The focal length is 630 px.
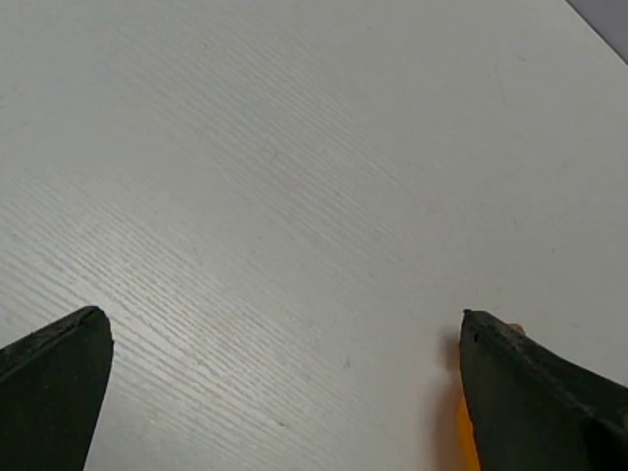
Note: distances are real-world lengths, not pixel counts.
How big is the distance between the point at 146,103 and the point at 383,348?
19.3 centimetres

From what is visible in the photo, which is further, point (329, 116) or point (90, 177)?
point (329, 116)

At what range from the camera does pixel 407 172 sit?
406mm

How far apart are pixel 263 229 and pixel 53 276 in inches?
4.45

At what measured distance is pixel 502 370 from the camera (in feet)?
0.379

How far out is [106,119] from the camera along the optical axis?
0.327 metres

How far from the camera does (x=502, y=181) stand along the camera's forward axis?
43.9 cm

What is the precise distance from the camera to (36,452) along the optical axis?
107 millimetres

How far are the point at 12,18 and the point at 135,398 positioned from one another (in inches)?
7.92

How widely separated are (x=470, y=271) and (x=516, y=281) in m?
0.039

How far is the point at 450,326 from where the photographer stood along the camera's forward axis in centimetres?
39.4

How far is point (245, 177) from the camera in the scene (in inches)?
13.97

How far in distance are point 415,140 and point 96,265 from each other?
0.217 meters

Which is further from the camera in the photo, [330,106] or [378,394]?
[330,106]

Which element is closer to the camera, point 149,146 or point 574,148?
point 149,146

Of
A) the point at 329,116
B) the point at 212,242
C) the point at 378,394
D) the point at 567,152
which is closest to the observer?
the point at 212,242

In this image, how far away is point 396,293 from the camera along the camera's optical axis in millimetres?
383

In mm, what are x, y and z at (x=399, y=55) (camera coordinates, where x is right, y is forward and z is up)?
(57, 423, 120)

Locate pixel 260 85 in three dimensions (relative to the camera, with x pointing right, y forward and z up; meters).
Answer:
(-0.032, 0.372, 0.088)

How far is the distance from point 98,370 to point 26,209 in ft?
0.625

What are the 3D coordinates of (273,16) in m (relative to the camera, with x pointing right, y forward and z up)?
(-0.025, 0.386, 0.133)

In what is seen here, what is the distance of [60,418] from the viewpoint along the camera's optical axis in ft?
0.383

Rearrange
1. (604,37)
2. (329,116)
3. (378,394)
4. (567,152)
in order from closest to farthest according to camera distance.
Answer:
1. (378,394)
2. (329,116)
3. (567,152)
4. (604,37)
